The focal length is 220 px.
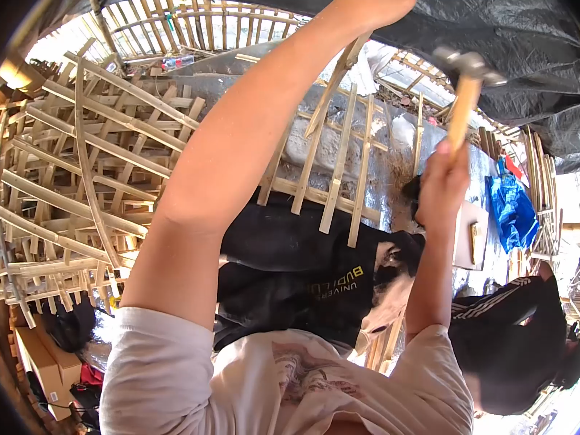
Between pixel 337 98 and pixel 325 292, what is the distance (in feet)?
2.042

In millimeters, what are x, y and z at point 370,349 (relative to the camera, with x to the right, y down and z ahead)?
(272, 455, 634)

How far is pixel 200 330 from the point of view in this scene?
0.153 m

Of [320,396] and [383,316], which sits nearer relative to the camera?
[320,396]

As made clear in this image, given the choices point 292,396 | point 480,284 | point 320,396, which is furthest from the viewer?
point 480,284

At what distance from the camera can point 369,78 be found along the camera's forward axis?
87.4 cm

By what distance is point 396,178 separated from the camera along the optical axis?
0.701 metres

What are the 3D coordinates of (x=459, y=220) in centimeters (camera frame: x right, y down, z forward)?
(60.6, 0.5, 62.9)

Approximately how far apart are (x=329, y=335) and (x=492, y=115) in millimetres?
1696

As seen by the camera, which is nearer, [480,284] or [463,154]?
[463,154]

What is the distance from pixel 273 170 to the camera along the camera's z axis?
19.98 inches

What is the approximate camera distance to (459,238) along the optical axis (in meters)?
0.618

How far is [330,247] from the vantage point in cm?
50.2

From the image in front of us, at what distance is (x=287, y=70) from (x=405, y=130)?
2.511ft

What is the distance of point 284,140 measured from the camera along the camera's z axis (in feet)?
1.777

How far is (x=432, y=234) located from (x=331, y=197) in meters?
0.302

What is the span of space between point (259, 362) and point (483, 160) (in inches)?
51.36

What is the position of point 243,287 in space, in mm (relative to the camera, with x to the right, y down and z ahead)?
(-99, 147, 451)

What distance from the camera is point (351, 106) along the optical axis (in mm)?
606

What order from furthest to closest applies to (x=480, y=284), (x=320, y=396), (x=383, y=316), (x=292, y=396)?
(x=480, y=284), (x=383, y=316), (x=292, y=396), (x=320, y=396)

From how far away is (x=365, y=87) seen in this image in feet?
2.883

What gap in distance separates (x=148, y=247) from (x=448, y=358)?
41.8 cm

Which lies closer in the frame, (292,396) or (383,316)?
(292,396)
